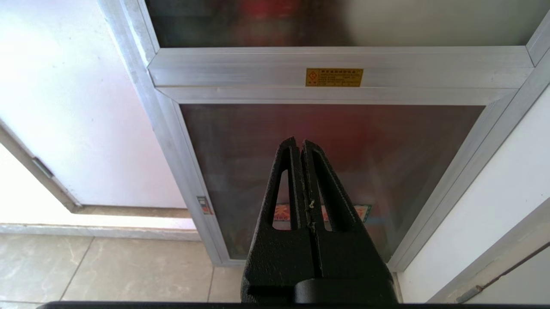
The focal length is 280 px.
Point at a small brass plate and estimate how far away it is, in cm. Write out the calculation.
Position in the image: (334, 77)
Edge pixels: (305, 77), (362, 77)
Size in pixels = 362 - 305 = 57 px
True size ~ 8.8 cm
Distance = focal length * true size / size in pixels = 280 * 8.8 / 57 = 43.2 cm
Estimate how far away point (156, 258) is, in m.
1.201
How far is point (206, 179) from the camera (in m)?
0.662
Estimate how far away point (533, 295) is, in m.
0.502
